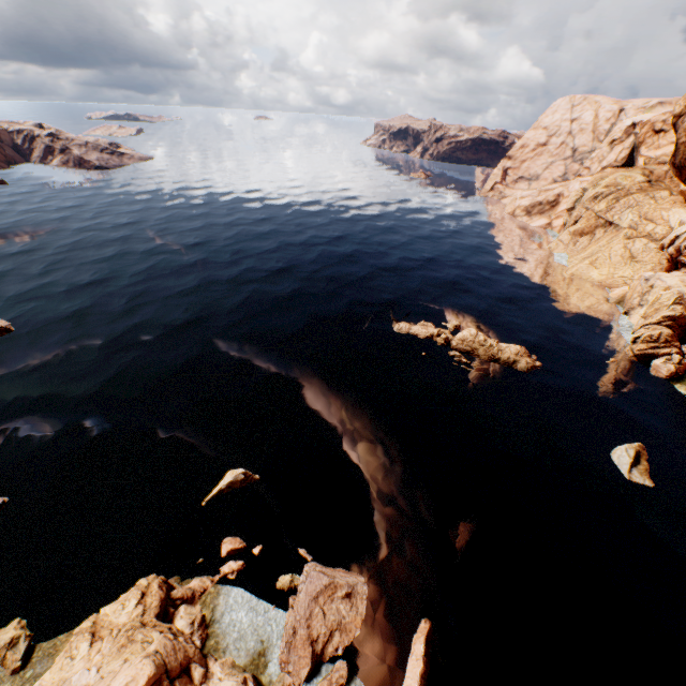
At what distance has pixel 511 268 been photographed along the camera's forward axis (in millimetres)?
63969

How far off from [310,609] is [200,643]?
587 centimetres

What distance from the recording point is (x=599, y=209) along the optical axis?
66688mm

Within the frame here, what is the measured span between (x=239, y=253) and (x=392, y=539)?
2134 inches

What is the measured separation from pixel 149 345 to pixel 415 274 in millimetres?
41930

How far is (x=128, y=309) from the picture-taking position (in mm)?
45844

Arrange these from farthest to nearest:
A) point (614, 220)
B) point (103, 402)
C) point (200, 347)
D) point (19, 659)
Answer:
point (614, 220) → point (200, 347) → point (103, 402) → point (19, 659)

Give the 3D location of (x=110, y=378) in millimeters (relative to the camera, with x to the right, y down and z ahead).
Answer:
(-23764, 3677, 35125)

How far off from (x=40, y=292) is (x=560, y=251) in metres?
91.3

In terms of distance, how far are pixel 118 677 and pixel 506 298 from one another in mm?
57054

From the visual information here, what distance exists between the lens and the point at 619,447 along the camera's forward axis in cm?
3053

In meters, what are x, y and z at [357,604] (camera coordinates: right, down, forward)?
(0.82, 14.86, 19.53)

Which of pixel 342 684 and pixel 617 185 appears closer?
pixel 342 684

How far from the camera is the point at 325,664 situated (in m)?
18.5

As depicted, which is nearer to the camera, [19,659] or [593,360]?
[19,659]

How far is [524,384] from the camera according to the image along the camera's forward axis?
37.8m

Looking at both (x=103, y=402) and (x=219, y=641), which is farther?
(x=103, y=402)

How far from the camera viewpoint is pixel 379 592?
21344mm

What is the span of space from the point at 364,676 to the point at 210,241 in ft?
220

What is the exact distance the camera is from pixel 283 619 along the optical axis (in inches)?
786

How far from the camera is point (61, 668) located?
634 inches

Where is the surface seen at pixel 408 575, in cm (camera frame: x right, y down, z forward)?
(427, 1502, 2220)

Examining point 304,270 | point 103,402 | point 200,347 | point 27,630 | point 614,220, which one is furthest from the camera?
point 614,220
